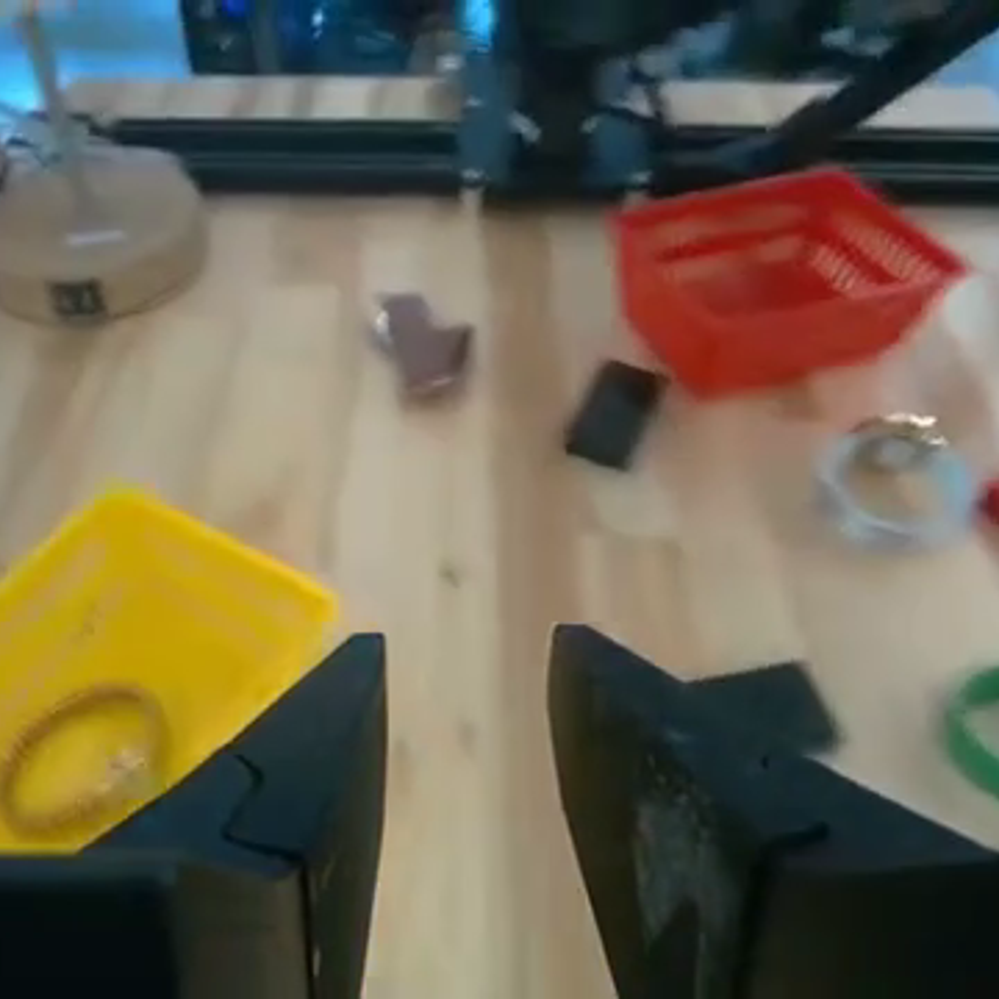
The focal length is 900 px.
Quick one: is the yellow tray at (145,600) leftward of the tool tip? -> yes
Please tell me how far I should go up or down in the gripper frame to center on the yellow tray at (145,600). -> It's 4.3in down.
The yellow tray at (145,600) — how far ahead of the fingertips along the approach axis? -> Estimated 9.7in.
